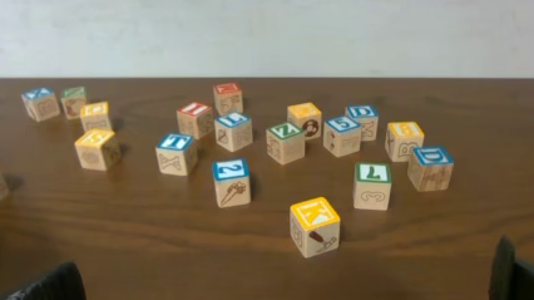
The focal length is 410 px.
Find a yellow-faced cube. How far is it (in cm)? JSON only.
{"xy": [405, 134], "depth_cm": 41.3}
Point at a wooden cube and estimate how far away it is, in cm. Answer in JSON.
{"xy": [314, 215], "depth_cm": 31.0}
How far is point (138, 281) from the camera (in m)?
0.30
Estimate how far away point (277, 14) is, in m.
0.56
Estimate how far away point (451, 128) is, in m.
0.48
